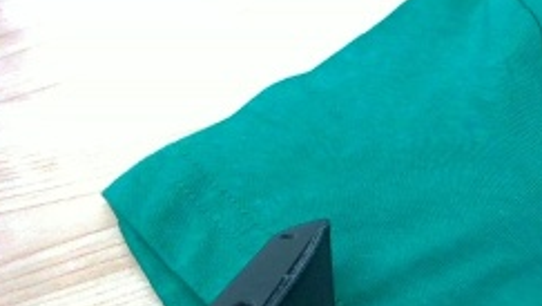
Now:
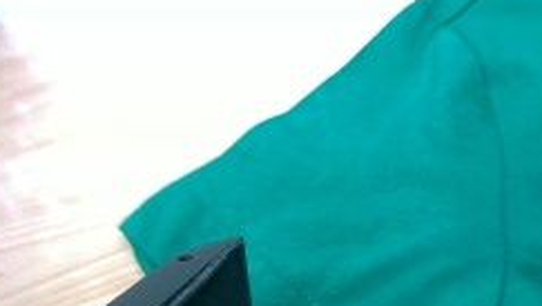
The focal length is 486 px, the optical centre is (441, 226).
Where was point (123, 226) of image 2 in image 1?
[107, 192]
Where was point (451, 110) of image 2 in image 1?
[505, 80]
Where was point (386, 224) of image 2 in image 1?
[430, 208]
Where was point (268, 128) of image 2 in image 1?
[287, 88]
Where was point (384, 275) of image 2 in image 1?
[428, 270]
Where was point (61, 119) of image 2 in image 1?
[40, 68]
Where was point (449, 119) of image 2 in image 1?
[502, 90]
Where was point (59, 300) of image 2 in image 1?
[22, 281]
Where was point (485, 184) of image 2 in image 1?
out of view
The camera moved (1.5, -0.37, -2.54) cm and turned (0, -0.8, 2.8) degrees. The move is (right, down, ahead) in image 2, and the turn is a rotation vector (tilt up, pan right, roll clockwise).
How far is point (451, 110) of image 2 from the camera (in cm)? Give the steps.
Match in image 1: (505, 80)
Lens distortion: small
With the camera's turn undone = (505, 80) rotated by (0, 0.8, -2.8) degrees = (505, 77)
Shift in x = 505 − 451 = 54 px
Pixels from centre = 505 − 441 = 64 px
Depth = (focal length × move right − pixels from centre × move ahead) ÷ shift = (486 × 1.5 − 64 × (-2.54)) ÷ 54 = (729 − (-162.56)) ÷ 54 = 891.56 ÷ 54 = 16.5 cm
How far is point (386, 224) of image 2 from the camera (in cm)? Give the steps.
Match in image 1: (430, 208)
Lens distortion: small
With the camera's turn undone = (430, 208) rotated by (0, 0.8, -2.8) degrees = (436, 208)
Shift in x = 436 − 386 = 50 px
Pixels from centre = 436 − 441 = -5 px
Depth = (focal length × move right − pixels from centre × move ahead) ÷ shift = (486 × 1.5 − (-5) × (-2.54)) ÷ 50 = (729 − 12.7) ÷ 50 = 716.3 ÷ 50 = 14.3 cm
